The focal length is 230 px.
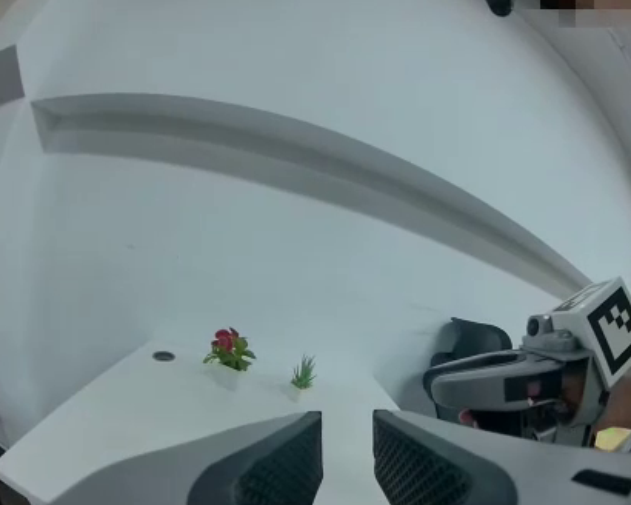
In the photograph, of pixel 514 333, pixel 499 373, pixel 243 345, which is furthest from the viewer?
pixel 514 333

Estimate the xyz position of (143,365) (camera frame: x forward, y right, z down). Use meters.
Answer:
(0.507, -0.467, 0.273)

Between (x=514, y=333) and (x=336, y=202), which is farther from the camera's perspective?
(x=514, y=333)

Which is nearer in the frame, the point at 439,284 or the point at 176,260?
the point at 176,260

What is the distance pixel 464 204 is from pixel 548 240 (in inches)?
18.52

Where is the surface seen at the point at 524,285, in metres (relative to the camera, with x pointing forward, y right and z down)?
(0.880, 1.031, 0.118)

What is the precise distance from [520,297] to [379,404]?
36.51 inches

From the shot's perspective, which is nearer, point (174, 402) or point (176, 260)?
point (174, 402)

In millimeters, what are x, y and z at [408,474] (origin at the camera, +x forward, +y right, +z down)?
(60, 34, 86)

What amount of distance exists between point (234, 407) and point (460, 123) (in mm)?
1049

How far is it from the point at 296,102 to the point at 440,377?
69.3cm

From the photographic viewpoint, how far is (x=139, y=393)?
0.391 m

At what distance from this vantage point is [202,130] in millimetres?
706

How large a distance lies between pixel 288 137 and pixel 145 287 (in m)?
0.640

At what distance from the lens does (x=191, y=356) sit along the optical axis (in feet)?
2.099

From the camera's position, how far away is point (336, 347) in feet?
2.486

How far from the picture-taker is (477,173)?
2.188ft

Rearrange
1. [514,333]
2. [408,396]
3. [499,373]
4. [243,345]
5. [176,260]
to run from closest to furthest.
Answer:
[499,373], [243,345], [176,260], [408,396], [514,333]

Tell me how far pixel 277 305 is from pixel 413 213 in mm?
568

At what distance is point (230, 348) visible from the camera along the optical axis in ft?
1.697

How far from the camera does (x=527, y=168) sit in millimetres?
702

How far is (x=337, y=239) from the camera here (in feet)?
2.490

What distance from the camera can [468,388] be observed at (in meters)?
0.126
